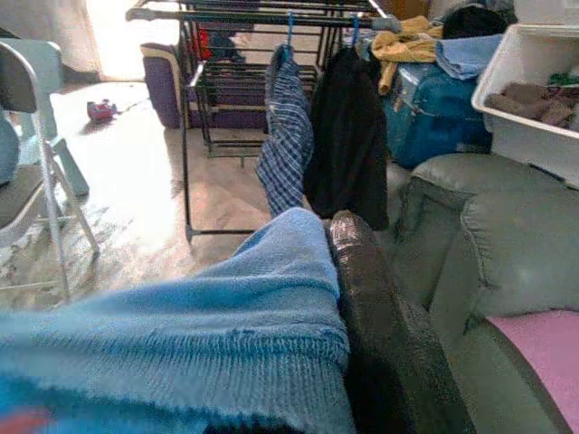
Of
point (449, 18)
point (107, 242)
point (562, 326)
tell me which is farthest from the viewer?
point (107, 242)

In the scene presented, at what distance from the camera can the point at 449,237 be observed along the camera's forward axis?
798 millimetres

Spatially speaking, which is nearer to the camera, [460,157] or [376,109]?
[376,109]

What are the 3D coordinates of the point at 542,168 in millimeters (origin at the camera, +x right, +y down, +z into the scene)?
(560, -104, 808)

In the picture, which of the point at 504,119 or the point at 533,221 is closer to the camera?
the point at 533,221

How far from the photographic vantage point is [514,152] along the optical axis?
0.857 meters

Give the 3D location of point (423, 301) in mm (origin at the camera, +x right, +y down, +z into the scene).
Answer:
(331, 212, 903)

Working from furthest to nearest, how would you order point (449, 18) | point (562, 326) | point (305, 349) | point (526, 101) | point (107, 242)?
point (107, 242)
point (449, 18)
point (526, 101)
point (562, 326)
point (305, 349)

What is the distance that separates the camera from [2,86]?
894 millimetres

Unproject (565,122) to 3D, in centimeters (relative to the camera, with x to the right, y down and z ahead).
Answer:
(55.8, -18.9, 73.7)

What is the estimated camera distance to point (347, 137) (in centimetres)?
72.8

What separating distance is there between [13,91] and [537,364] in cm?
123.3

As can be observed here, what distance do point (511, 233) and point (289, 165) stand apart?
1.403 ft

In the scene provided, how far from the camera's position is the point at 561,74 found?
87.3 centimetres

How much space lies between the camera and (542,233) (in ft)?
2.096

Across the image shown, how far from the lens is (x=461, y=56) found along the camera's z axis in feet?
3.097

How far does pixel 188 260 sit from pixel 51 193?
459mm

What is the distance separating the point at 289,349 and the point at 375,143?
2.275 ft

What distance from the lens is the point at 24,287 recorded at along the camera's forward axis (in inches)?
44.11

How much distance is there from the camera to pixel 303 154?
0.752 meters

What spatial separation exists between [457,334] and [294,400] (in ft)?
2.499

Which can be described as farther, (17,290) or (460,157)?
(17,290)

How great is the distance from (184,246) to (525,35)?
1.153 meters
